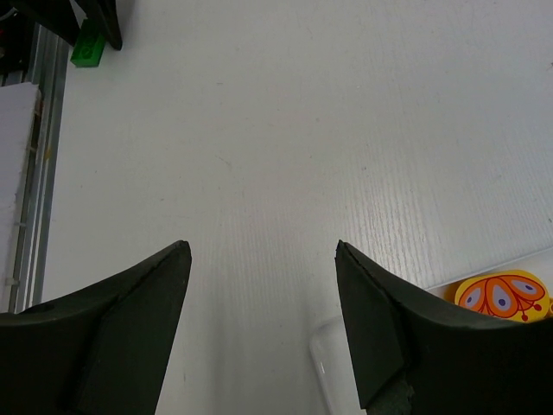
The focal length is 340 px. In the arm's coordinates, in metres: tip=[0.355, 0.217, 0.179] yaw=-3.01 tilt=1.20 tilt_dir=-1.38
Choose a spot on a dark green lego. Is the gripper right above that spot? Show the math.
Dark green lego: at (89, 47)
Going straight down, the gripper lands at: (296, 285)
Gap right in the image ≈ -0.255 m
Gap up in the image ≈ 0.293 m
Image right, in the arm's axes = (cos(yaw), sin(yaw)) = (cos(-3.01), sin(-3.01)) = (-0.991, -0.131)
Image up, in the arm's axes = (-sin(yaw), cos(yaw)) = (0.131, -0.991)
Move = gap right · image right + gap up · image up = -0.255 · (-0.991, -0.131) + 0.293 · (0.131, -0.991) = (0.291, -0.257) m
Target = tip + move = (0.355, 0.217) + (0.291, -0.257) = (0.646, -0.040) m
Length of the move = √(0.291² + (-0.257)²) = 0.388 m
Lined up (within 0.02 m)? 0.388 ≥ 0.02, so no
